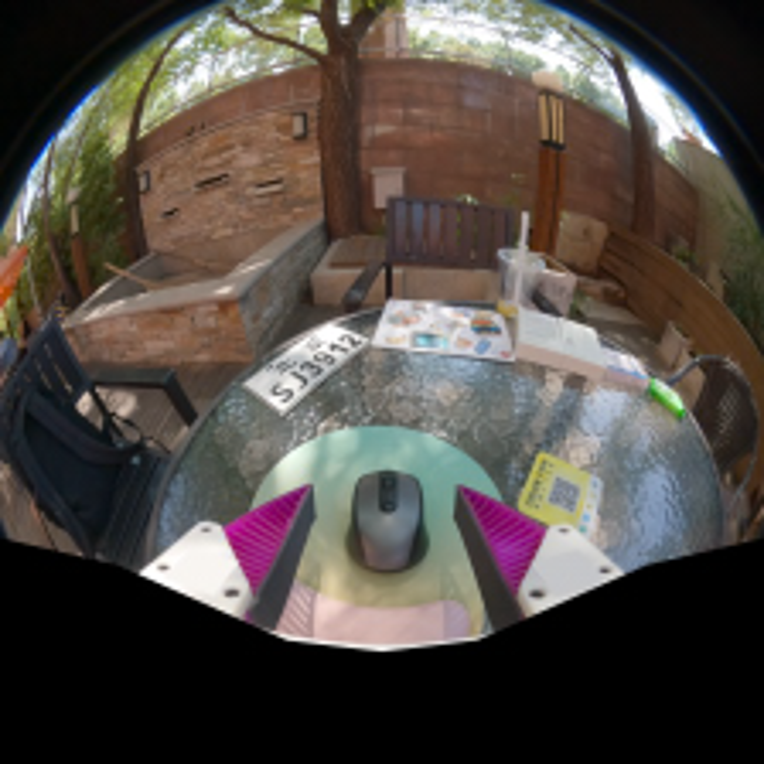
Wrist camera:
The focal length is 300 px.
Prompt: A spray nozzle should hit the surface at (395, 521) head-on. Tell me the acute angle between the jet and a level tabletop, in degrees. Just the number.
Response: 85

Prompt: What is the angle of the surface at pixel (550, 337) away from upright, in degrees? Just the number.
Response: 89

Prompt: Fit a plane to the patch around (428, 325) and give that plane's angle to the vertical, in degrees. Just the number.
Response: 89

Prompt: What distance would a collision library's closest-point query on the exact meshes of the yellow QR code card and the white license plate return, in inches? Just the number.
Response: 10.4

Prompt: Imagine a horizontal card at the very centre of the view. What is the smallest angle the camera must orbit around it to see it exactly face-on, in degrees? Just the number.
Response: 49

